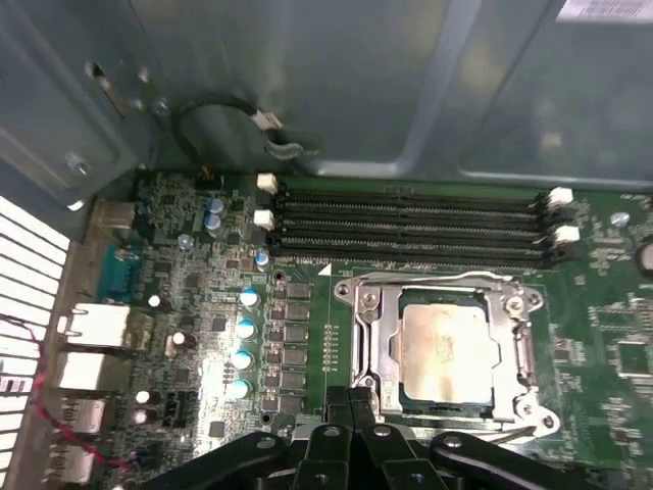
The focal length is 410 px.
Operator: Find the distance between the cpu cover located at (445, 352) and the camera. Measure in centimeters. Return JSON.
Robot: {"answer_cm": 18.2}
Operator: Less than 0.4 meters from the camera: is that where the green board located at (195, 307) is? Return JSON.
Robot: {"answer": true}
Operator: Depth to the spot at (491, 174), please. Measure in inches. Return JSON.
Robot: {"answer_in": 8.4}
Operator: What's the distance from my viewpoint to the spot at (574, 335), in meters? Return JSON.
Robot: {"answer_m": 0.193}
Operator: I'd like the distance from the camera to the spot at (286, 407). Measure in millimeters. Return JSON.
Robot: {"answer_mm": 178}
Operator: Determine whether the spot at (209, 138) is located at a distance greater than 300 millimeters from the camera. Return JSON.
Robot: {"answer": false}
